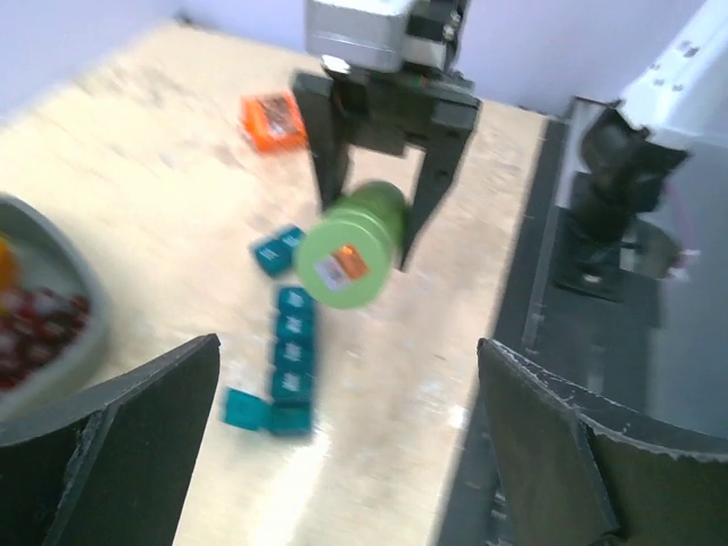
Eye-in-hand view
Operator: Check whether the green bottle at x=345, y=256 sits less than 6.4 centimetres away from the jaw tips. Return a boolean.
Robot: false
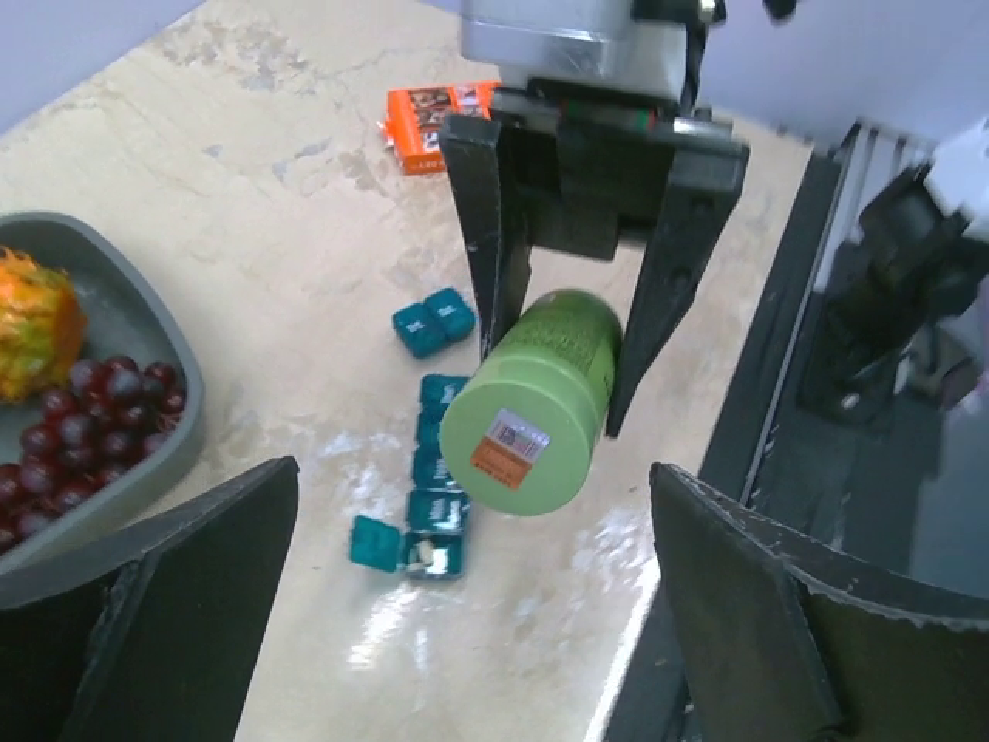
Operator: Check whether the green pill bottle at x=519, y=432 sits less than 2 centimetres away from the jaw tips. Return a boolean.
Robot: false
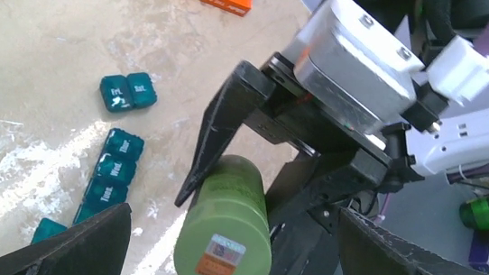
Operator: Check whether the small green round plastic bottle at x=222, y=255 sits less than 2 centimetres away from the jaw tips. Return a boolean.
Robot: false
